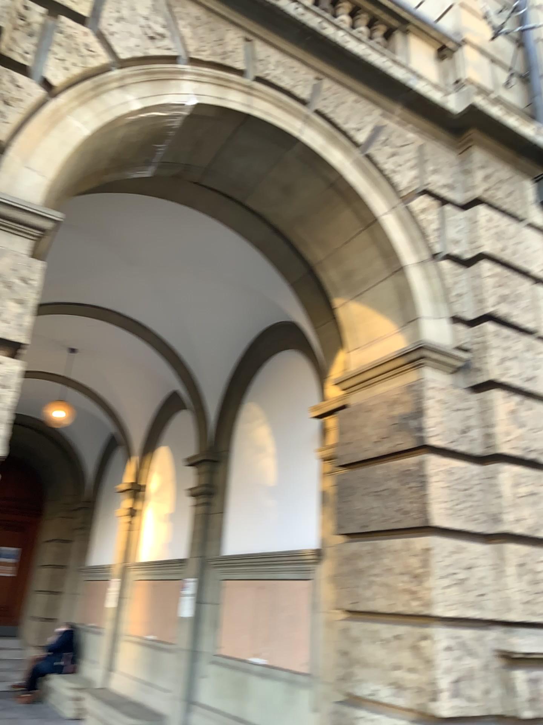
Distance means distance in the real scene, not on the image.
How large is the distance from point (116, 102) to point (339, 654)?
3.84 meters

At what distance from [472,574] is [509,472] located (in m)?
0.74

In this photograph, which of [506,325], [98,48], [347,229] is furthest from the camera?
[347,229]

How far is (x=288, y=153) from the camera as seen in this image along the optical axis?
4348 mm

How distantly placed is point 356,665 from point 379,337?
7.58 feet

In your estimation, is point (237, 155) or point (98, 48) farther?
point (237, 155)

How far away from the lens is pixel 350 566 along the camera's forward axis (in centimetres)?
423

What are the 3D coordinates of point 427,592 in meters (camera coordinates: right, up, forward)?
(0.93, -1.40, 3.56)

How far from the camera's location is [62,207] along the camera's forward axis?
3.47 meters

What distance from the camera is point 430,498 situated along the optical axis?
371 cm

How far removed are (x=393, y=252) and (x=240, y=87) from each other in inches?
61.7

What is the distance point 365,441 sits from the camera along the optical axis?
4.43 meters

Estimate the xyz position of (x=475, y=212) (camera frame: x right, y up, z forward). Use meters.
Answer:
(1.58, 1.10, 4.63)

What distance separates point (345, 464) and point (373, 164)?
226 cm

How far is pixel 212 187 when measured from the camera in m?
4.73

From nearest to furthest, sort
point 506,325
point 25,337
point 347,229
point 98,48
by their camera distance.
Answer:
point 25,337 → point 98,48 → point 506,325 → point 347,229

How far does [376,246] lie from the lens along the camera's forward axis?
15.0 ft

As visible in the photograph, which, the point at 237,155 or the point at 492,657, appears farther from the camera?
the point at 237,155

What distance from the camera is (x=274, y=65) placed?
13.8ft

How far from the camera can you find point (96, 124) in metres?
3.34

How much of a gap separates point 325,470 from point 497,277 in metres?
1.98

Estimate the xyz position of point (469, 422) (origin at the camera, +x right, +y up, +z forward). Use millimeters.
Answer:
(1372, -462, 4129)

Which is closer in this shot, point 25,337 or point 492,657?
point 25,337
